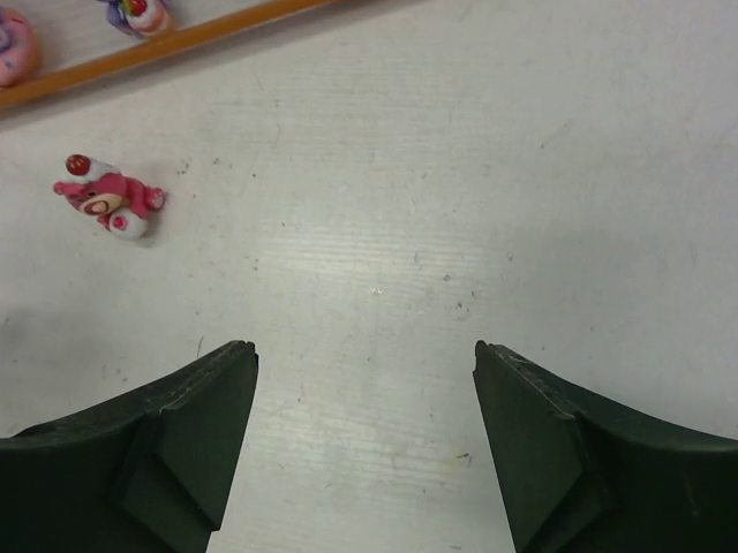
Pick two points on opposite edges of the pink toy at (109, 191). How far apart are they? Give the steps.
Actual span ≈ 3.3 cm
Edge pixels: (97, 219), (119, 173)
Span in pixels = √((119 − 97)² + (219 − 173)²) = 51 px
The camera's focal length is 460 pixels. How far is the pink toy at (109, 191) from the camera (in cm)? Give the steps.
Depth = focal length × actual span / span in pixels = 460 × 3.3 / 51 = 29.8 cm
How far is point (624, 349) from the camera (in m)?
0.24
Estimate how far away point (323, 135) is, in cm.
29.4
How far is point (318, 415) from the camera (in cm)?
27.1
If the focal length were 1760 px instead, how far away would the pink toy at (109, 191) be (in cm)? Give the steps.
Depth = focal length × actual span / span in pixels = 1760 × 3.3 / 51 = 113.9 cm
